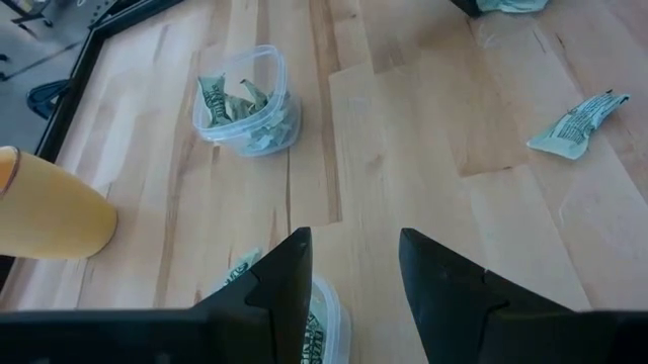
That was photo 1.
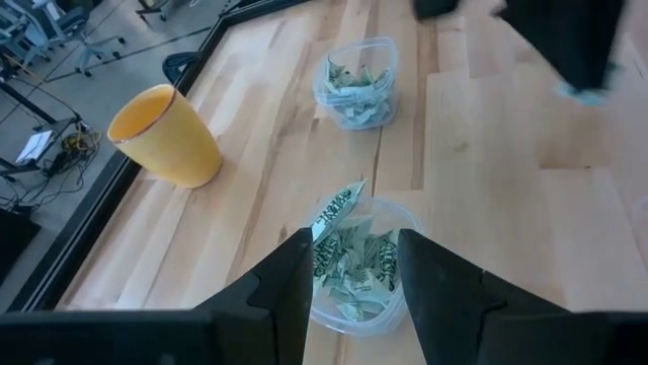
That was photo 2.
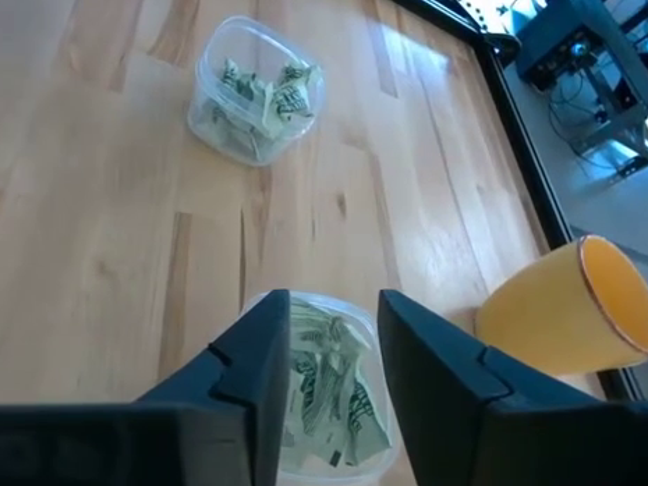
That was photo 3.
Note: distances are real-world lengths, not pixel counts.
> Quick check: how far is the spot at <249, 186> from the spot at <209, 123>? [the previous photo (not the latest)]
Just about 164 millimetres.
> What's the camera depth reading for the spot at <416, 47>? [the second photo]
Its depth is about 400 millimetres.
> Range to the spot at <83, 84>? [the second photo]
It's roughly 3601 millimetres from the lens.
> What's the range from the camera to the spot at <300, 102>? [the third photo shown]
It's 296 millimetres away.
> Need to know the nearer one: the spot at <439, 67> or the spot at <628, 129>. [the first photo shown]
The spot at <628, 129> is nearer the lens.
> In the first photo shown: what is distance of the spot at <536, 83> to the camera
236 millimetres from the camera.
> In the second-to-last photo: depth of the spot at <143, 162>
That's 343 millimetres.
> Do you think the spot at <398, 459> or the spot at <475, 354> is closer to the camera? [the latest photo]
The spot at <475, 354> is closer to the camera.
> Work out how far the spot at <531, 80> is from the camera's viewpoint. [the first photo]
It's roughly 239 millimetres from the lens.
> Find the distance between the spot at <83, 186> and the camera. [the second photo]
Roughly 2323 millimetres from the viewpoint.
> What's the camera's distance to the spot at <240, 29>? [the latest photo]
About 304 millimetres from the camera.
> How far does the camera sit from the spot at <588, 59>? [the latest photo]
I'd estimate 3235 millimetres.
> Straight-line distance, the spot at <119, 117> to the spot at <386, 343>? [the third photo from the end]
I get 430 millimetres.
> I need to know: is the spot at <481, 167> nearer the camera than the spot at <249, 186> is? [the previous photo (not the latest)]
Yes.
